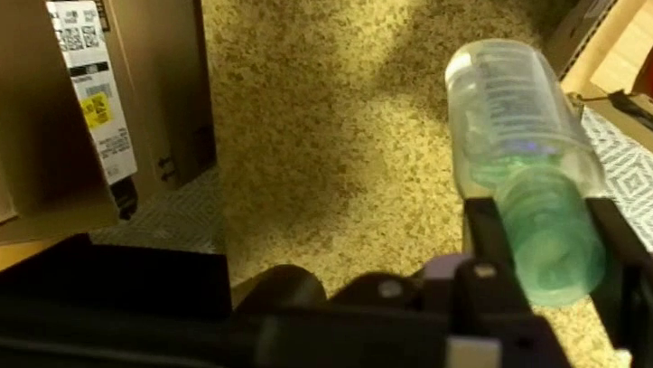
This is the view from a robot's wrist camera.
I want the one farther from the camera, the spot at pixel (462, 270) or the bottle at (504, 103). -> The bottle at (504, 103) is the more distant one.
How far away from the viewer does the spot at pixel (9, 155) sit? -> It's roughly 71.3 cm from the lens.
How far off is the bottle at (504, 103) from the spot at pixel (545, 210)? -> I get 5.0 cm.
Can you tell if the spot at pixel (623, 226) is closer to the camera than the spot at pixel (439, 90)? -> yes
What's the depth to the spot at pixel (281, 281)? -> I'd estimate 65.2 cm.
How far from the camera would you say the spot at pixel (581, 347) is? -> I'd say 61.6 cm.
